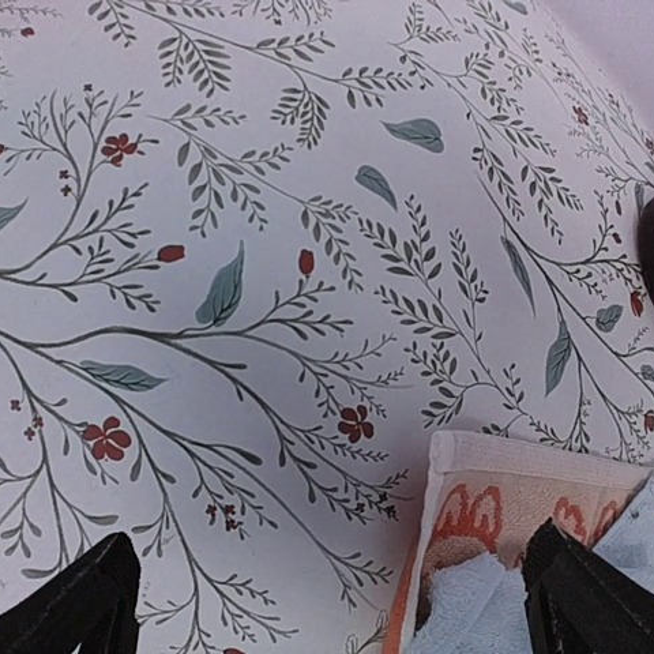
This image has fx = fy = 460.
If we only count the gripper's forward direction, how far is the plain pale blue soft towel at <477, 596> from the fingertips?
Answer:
3 cm.
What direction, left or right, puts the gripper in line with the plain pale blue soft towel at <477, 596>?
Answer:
Right.
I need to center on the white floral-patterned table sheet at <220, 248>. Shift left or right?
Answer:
Left.
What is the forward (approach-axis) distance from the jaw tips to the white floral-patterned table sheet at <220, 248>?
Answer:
10 cm.
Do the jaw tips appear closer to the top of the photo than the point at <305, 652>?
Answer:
Yes.
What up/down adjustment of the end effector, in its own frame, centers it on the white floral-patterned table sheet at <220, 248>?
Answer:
Up: 4 cm.
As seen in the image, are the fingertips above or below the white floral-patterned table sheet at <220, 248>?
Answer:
Below.
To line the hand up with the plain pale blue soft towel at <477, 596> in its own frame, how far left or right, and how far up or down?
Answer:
Right: 6 cm / down: 7 cm.
